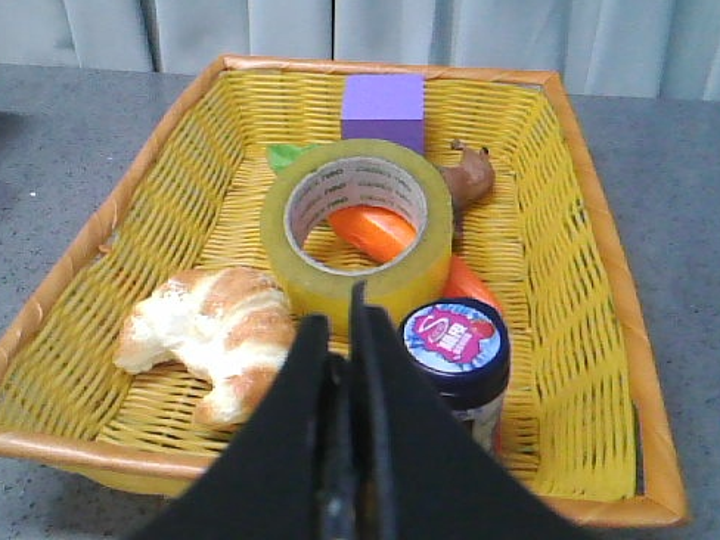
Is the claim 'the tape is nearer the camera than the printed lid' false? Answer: Yes
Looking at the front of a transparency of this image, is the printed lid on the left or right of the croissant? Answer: Right
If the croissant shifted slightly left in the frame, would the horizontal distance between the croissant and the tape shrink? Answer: No
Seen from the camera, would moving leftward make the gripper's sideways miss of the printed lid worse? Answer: Yes
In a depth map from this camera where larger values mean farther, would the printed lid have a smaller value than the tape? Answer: Yes
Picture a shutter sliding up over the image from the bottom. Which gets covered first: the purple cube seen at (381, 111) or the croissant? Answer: The croissant
